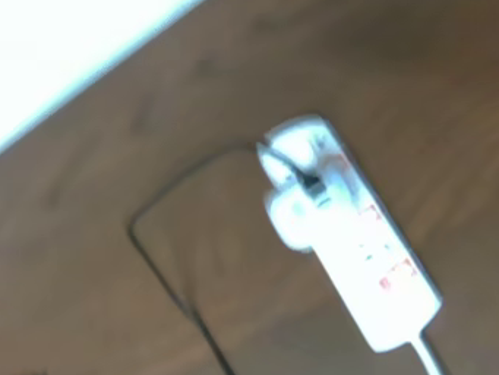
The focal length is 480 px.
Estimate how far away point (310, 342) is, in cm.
42.1
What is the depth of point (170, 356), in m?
0.464
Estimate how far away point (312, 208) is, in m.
0.381
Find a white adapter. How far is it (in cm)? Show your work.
Pixel: (331, 220)
Endpoints: (358, 325), (430, 279)
Size in the image = sqrt((430 - 358)^2 + (325 - 279)^2) = 85 px
Physical size ≈ 6.9 cm
Depth = focal length * physical size / size in the image = 480 * 6.9 / 85 = 39.0 cm
